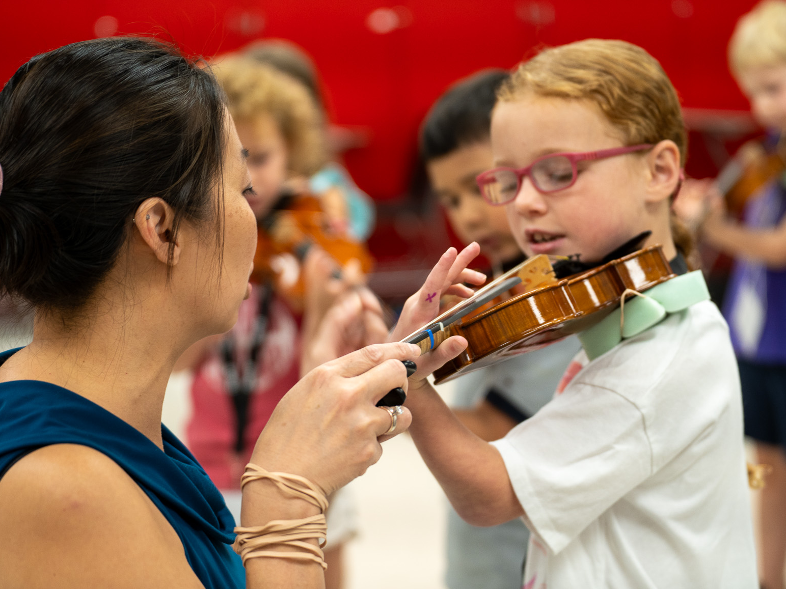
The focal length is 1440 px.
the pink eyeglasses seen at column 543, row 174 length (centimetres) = 15
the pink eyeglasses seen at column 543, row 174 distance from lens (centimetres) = 124
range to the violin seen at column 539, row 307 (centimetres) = 114
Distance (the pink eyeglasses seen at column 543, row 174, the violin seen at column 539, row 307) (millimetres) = 153
